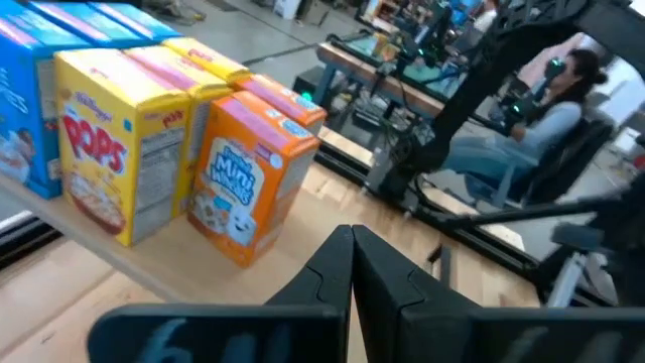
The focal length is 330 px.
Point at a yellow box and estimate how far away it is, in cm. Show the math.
Position in the image: (218, 65)
Endpoints: (170, 38), (240, 77)
Size in the image = sqrt((240 - 170)^2 + (77 - 38)^2) = 80 px
Physical size ≈ 7.1 cm
Distance = focal length * physical size / size in the image = 330 * 7.1 / 80 = 29.3 cm
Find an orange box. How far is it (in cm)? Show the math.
Position in the image: (298, 109)
Endpoints: (243, 77), (322, 123)
Size in the image = sqrt((322 - 243)^2 + (123 - 77)^2) = 91 px
Physical size ≈ 7.7 cm
Distance = focal length * physical size / size in the image = 330 * 7.7 / 91 = 27.9 cm
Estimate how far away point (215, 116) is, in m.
0.232
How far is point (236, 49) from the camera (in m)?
3.314
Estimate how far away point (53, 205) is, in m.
0.256
